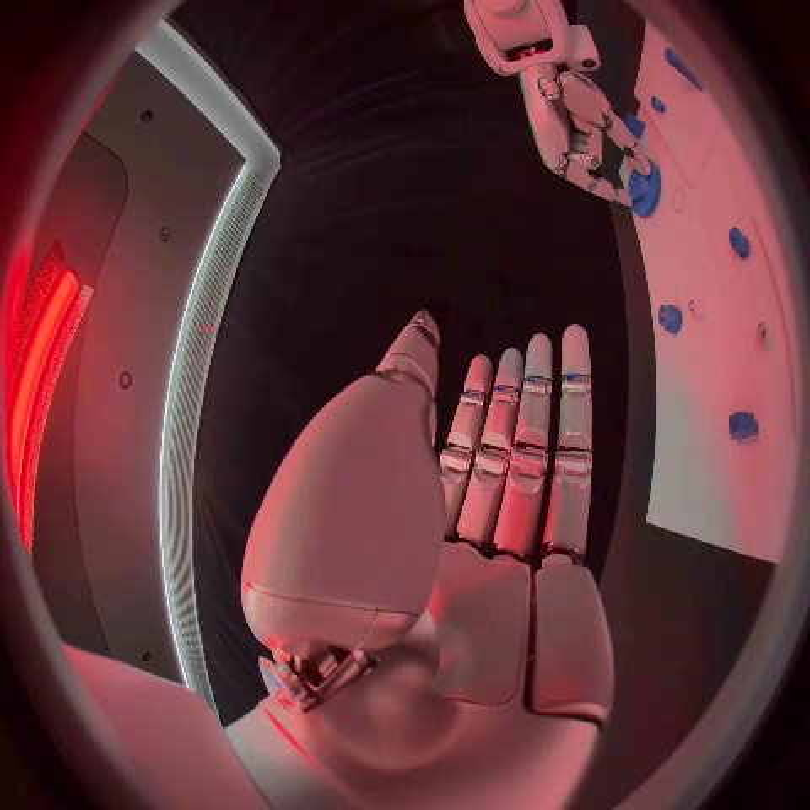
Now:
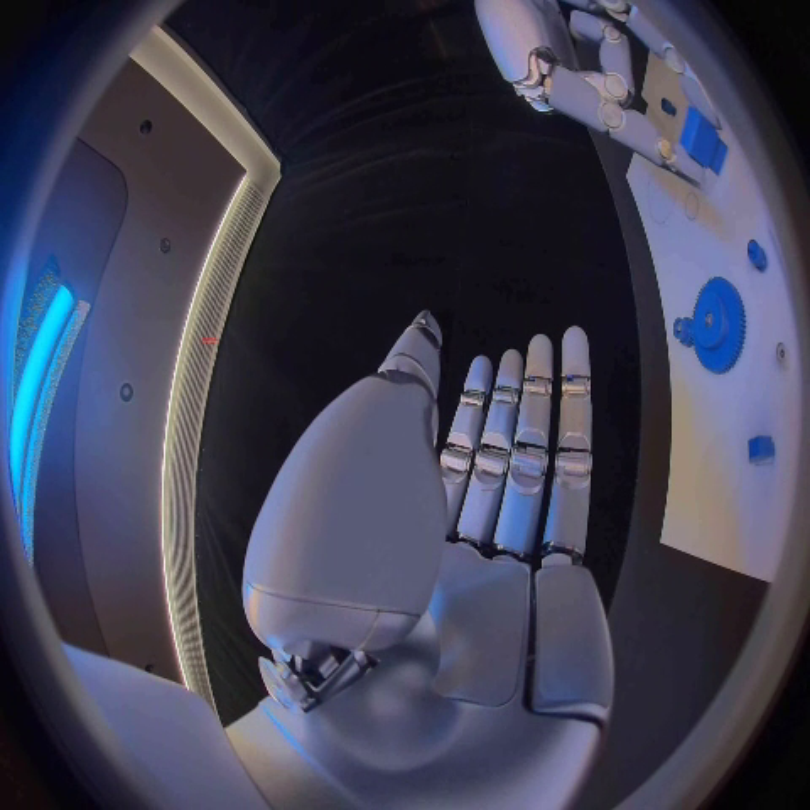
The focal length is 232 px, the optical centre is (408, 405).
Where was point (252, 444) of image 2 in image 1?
[250, 432]
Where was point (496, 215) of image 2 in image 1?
[495, 210]
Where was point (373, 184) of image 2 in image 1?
[373, 176]
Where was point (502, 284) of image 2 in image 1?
[498, 278]
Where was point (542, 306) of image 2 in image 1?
[538, 301]
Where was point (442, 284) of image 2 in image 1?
[440, 277]
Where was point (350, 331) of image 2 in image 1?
[348, 321]
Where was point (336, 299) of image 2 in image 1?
[335, 289]
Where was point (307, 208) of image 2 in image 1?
[307, 198]
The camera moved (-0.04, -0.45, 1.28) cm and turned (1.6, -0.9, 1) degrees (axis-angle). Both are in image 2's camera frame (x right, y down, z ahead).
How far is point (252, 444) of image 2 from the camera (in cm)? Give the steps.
Match in image 1: (250, 432)
Lens distortion: too large to triangulate
Estimated depth ≈ 76.3 cm
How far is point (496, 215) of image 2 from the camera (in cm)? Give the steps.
Match in image 1: (495, 210)
Lens distortion: too large to triangulate
Estimated depth ≈ 62.3 cm
